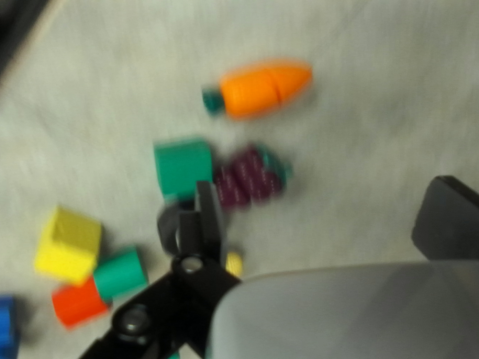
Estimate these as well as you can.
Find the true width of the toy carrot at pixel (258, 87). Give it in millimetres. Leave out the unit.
33
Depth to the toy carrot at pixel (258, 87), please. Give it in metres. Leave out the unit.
0.250
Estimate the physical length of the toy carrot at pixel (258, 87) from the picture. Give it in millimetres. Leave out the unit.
79
